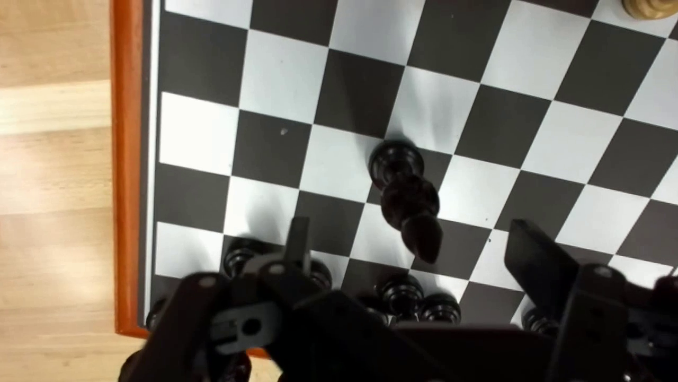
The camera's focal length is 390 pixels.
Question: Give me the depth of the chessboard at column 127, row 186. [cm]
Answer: It's 23.1cm away.

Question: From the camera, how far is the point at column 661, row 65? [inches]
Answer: Roughly 7.6in.

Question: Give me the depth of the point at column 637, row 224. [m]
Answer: That's 0.232m.

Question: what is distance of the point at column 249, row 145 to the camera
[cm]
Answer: Estimated at 21.2cm.

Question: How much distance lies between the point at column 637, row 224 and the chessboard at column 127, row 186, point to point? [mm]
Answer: Roughly 304mm.

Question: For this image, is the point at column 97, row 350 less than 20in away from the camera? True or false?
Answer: True.

